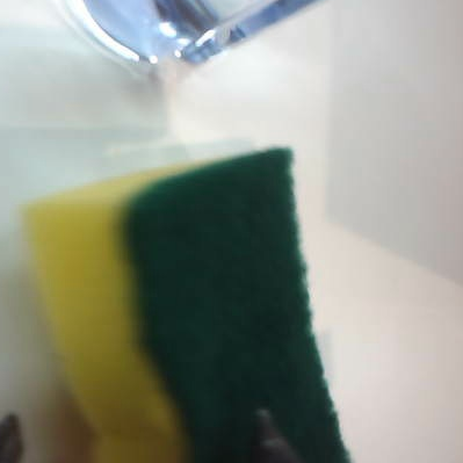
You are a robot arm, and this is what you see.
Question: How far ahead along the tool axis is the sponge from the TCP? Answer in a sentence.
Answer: The forward distance from the fingertips along the tool axis to the sponge is 34 mm.

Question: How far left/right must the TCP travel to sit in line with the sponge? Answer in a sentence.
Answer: Measured left/right from the fingertips, the sponge sits 10 mm right.

